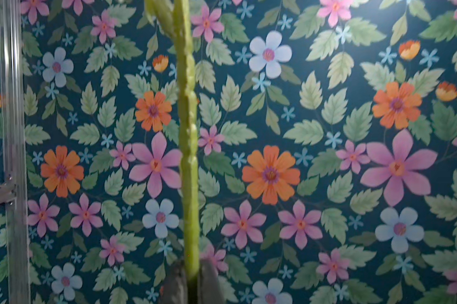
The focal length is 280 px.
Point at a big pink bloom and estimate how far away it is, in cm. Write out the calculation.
Position in the image: (401, 164)
Edge pixels: (392, 206), (404, 129)
Apparent span = √((404 - 392)² + (206 - 129)²) = 78 px
Physical span ≈ 14.8 cm
Distance from the camera = focal length · physical span / apparent span = 280 · 14.8 / 78 = 53.1 cm
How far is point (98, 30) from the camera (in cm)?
66.2
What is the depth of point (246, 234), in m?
0.630
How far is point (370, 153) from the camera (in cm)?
57.2
